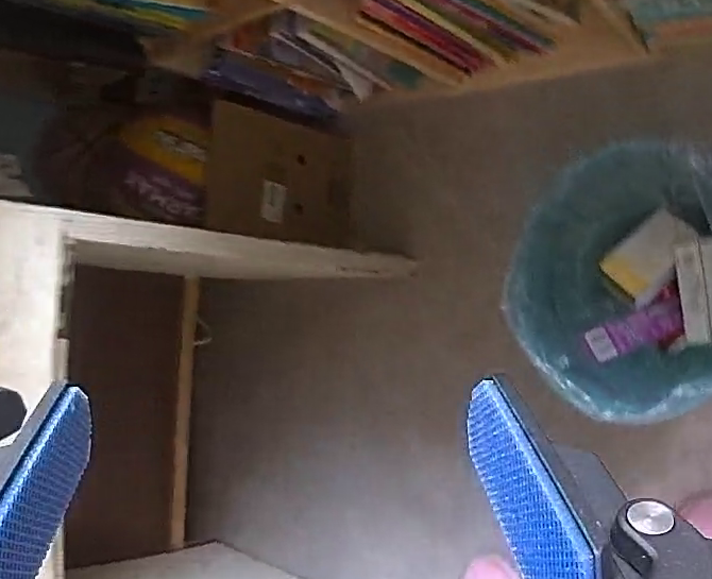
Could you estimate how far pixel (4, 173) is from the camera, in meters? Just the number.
0.611
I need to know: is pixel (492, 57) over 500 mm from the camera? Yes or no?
yes
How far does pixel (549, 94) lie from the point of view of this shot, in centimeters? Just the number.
86.8
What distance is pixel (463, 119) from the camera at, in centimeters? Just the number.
95.8
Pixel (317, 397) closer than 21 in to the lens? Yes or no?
no
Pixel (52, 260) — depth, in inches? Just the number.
21.6
